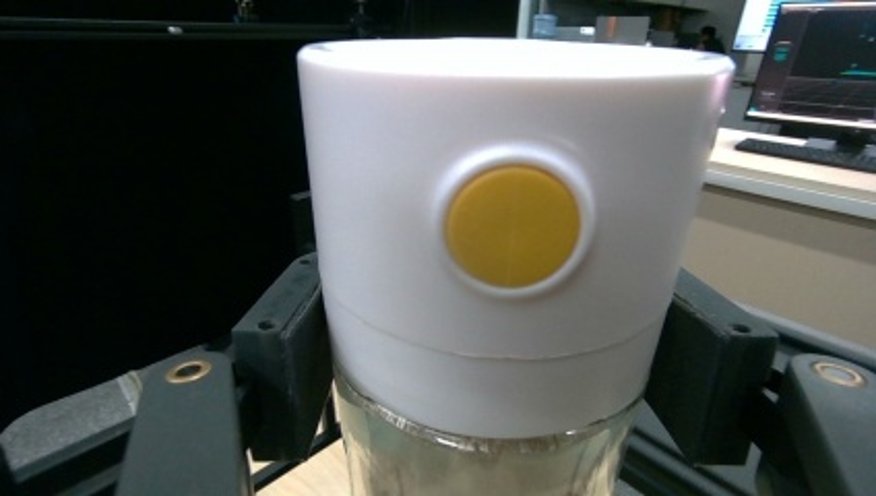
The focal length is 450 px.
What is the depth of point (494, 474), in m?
0.065
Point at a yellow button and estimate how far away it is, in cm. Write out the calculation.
Pixel: (513, 224)
Edge pixels: (466, 272), (558, 180)
Apparent size = sqrt((558 - 466)**2 + (272 - 180)**2) = 130 px
Actual size ~ 1.5 cm
Depth = focal length * actual size / apparent size = 450 * 1.5 / 130 = 5.2 cm
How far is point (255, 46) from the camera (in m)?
1.237
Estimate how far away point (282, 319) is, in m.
0.072
